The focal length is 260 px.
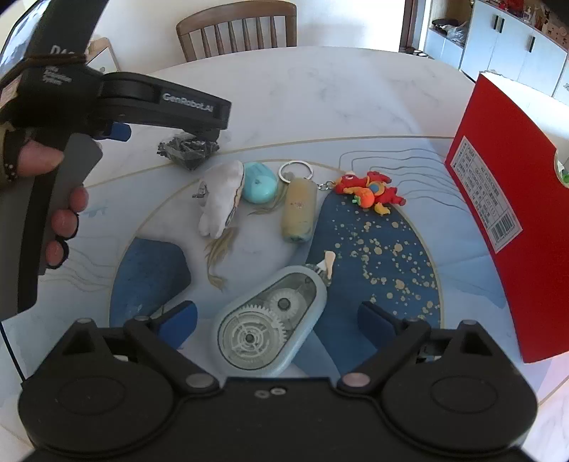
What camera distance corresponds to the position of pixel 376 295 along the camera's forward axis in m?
0.166

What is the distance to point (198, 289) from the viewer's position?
17.7 centimetres

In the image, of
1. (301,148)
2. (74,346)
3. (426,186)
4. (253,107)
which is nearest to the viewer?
(74,346)

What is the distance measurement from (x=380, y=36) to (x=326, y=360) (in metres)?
1.306

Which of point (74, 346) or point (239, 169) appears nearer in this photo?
point (74, 346)

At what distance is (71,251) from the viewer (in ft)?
0.663

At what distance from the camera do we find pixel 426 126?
256mm

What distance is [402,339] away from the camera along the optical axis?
0.244ft

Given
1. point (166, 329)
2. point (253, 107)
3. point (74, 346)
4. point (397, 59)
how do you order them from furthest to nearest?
point (397, 59) > point (253, 107) > point (166, 329) > point (74, 346)

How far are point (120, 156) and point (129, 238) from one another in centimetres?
13.2

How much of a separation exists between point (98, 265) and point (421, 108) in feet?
1.322

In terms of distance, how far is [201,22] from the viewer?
2.240ft

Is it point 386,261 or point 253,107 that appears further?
point 253,107

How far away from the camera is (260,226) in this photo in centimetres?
19.9

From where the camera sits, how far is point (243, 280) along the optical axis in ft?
0.585

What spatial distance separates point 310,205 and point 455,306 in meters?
0.130

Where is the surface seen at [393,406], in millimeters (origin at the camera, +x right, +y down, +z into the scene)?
(24, 35, 45)

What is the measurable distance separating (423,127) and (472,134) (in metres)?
0.100

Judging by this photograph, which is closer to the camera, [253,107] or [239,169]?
[239,169]

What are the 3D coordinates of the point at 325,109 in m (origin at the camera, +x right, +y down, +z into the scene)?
(0.053, -0.152, 0.273)

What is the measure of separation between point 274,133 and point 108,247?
0.637ft

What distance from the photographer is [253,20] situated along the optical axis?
747 millimetres

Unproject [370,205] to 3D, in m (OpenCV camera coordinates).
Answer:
(0.070, -0.029, 0.193)
